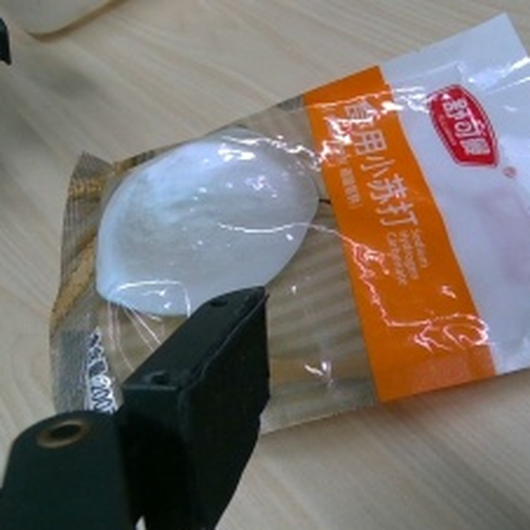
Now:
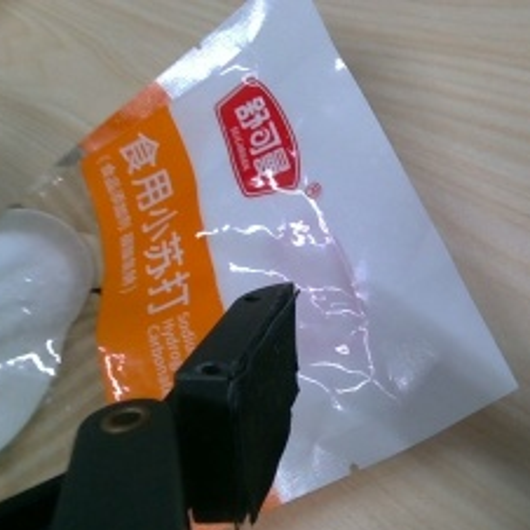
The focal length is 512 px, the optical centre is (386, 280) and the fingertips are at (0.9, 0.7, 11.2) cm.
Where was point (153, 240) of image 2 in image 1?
[375, 176]
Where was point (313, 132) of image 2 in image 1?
[510, 132]
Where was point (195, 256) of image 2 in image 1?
[417, 194]
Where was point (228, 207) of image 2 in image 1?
[440, 167]
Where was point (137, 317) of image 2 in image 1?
[372, 225]
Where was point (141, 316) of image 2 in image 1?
[376, 225]
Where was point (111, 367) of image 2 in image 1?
[356, 253]
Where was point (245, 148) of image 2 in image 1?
[450, 131]
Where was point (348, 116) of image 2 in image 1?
out of view
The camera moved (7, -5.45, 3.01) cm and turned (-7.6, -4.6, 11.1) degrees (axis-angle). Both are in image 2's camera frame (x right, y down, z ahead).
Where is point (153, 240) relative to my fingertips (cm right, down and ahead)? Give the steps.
Match in image 1: (375, 176)
Lens distortion: small
Corrected for the turn = (375, 176) rotated by (7.6, 4.6, -11.1) degrees = (389, 104)
Shift in x = 389 − 153 = 236 px
Pixels from centre = 389 − 386 = 3 px
Depth = (focal length × move right − pixels from centre × move ahead) / shift = (512 × 7 − 3 × 3.01) / 236 = (3584 − 9.03) / 236 = 3574.97 / 236 = 15.1 cm
Right of the camera = (x − centre x) × depth / focal length = (153 − 386) × 15.1 / 512 = -6.9 cm
Down from the camera = (y − centre y) × depth / focal length = (240 − 280) × 15.1 / 512 = -1.2 cm
Offset = (right, down, depth) − fingertips = (-6.9, -1.2, 15.1) − (0.9, 0.7, 11.2) = (-7.8, -1.9, 3.9) cm
Would closing now pinch that exact spot? no
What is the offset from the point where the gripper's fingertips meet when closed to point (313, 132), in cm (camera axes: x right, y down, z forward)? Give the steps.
Match in image 1: (510, 132)
Lens distortion: small
Corrected for the turn = (510, 132) rotated by (7.6, 4.6, -11.1) degrees = (522, 24)
Shift in x = 522 − 313 = 209 px
Pixels from centre = 522 − 386 = 136 px
Depth = (focal length × move right − pixels from centre × move ahead) / shift = (512 × 7 − 136 × 3.01) / 209 = (3584 − 409.36) / 209 = 3174.64 / 209 = 15.2 cm
Right of the camera = (x − centre x) × depth / focal length = (313 − 386) × 15.2 / 512 = -2.2 cm
Down from the camera = (y − centre y) × depth / focal length = (132 − 280) × 15.2 / 512 = -4.4 cm
Offset = (right, down, depth) − fingertips = (-2.2, -4.4, 15.2) − (0.9, 0.7, 11.2) = (-3.1, -5.1, 4.0) cm
Would closing now pinch that exact spot? no
